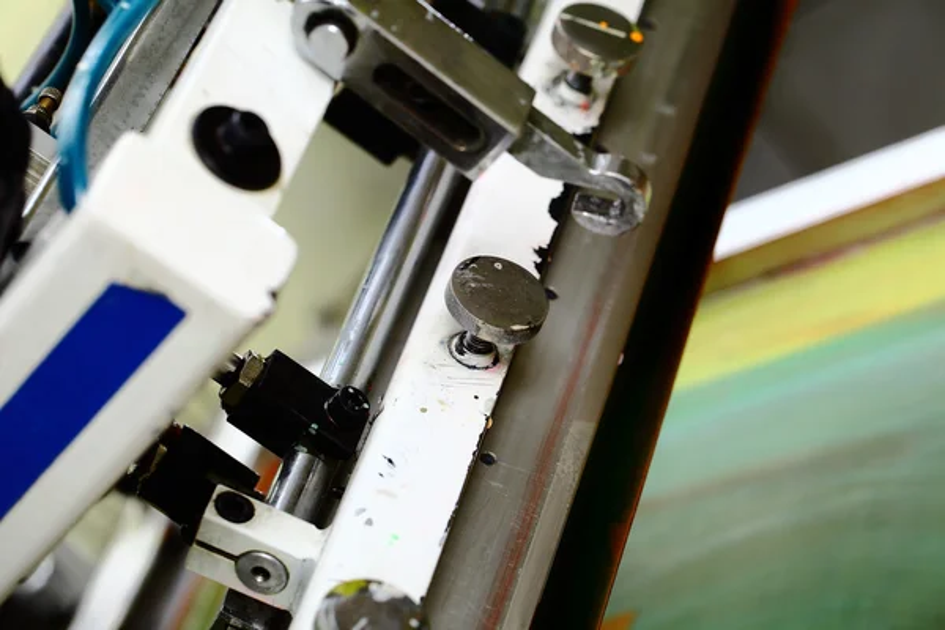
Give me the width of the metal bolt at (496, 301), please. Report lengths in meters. Approx. 0.031 meters.
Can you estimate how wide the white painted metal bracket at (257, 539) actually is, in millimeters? Approx. 35 millimeters.
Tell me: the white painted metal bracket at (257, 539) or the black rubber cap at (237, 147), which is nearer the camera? The black rubber cap.
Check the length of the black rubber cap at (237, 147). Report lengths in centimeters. Approx. 2.5 centimeters.
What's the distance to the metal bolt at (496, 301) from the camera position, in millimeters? Approx. 383 millimeters.
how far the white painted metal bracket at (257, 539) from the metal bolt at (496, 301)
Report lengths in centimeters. Approx. 9.8 centimeters.
